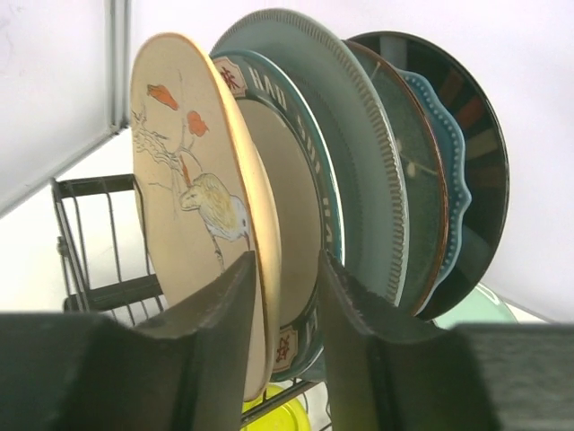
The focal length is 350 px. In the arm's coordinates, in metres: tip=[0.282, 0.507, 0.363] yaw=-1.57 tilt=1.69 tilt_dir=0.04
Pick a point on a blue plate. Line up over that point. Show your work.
Blue plate: pixel (449, 136)
Where the gripper would land: (284, 261)
Gap right in the picture ≈ 0.090 m
Gap up in the picture ≈ 0.088 m
Picture right, in the arm's axes = (cos(yaw), sin(yaw)) = (cos(-1.57), sin(-1.57)) = (0.001, -1.000)
Picture up, in the arm's axes = (-sin(yaw), cos(yaw)) = (1.000, 0.001)
Move = gap right × picture right + gap up × picture up = 0.090 × (0.001, -1.000) + 0.088 × (1.000, 0.001) = (0.088, -0.090) m
Goal = tip + move = (0.282, 0.507) + (0.088, -0.090) = (0.370, 0.417) m
Length of the move = √(0.088² + (-0.090)²) = 0.126 m
Already lined up (within 0.02 m)? 0.126 ≥ 0.02, so no
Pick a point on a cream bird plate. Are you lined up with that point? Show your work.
Cream bird plate: pixel (210, 211)
Where the gripper would land: (284, 261)
Gap right in the picture ≈ -0.036 m
Gap up in the picture ≈ 0.039 m
Picture right, in the arm's axes = (cos(yaw), sin(yaw)) = (cos(-1.57), sin(-1.57)) = (0.001, -1.000)
Picture up, in the arm's axes = (-sin(yaw), cos(yaw)) = (1.000, 0.001)
Move = gap right × picture right + gap up × picture up = -0.036 × (0.001, -1.000) + 0.039 × (1.000, 0.001) = (0.039, 0.036) m
Goal = tip + move = (0.282, 0.507) + (0.039, 0.036) = (0.321, 0.543) m
Length of the move = √(0.039² + 0.036²) = 0.053 m
Lined up (within 0.02 m)? 0.053 ≥ 0.02, so no
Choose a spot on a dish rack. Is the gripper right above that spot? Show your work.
Dish rack: pixel (130, 301)
Where the gripper would land: (284, 261)
Gap right in the picture ≈ -0.110 m
Gap up in the picture ≈ 0.147 m, ignoring height (the point only appears below the landing spot because of the viewpoint)
Picture right, in the arm's axes = (cos(yaw), sin(yaw)) = (cos(-1.57), sin(-1.57)) = (0.001, -1.000)
Picture up, in the arm's axes = (-sin(yaw), cos(yaw)) = (1.000, 0.001)
Move = gap right × picture right + gap up × picture up = -0.110 × (0.001, -1.000) + 0.147 × (1.000, 0.001) = (0.147, 0.110) m
Goal = tip + move = (0.282, 0.507) + (0.147, 0.110) = (0.429, 0.617) m
Length of the move = √(0.147² + 0.110²) = 0.184 m
Lined up (within 0.02 m)? 0.184 ≥ 0.02, so no
